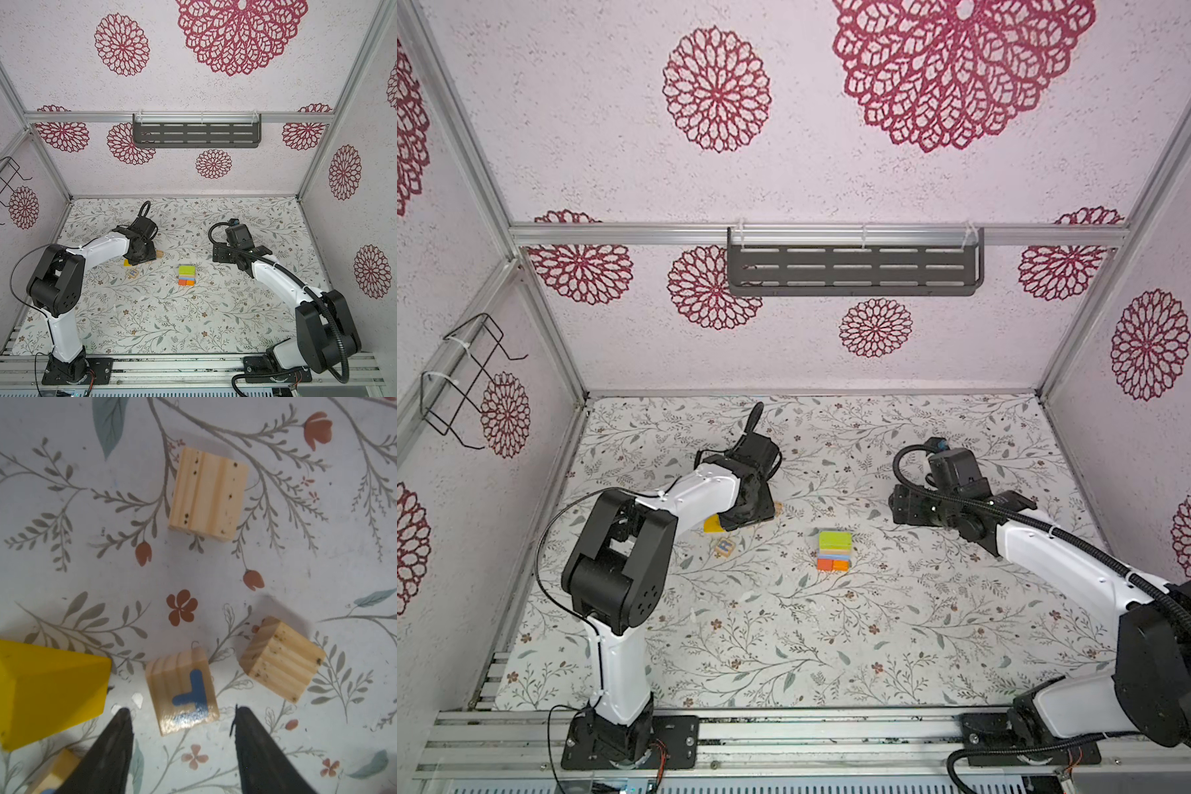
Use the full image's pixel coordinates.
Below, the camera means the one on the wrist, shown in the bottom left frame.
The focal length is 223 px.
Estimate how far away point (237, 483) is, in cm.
9.4
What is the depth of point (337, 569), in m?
0.119
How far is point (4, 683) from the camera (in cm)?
8.4
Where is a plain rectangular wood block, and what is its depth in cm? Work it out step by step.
Pixel: (208, 493)
Opposite edges: (175, 487), (243, 503)
Apparent size = √((243 − 175)² + (503 − 487)²) = 70 px
True size ≈ 3.0 cm
Depth = focal length × true size ÷ apparent size = 223 × 3.0 ÷ 70 = 9.6 cm
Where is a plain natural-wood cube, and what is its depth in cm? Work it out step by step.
Pixel: (282, 658)
Opposite edges: (264, 686), (298, 633)
Apparent size = √((298 − 264)² + (686 − 633)²) = 63 px
True size ≈ 2.9 cm
Depth = focal length × true size ÷ apparent size = 223 × 2.9 ÷ 63 = 10.3 cm
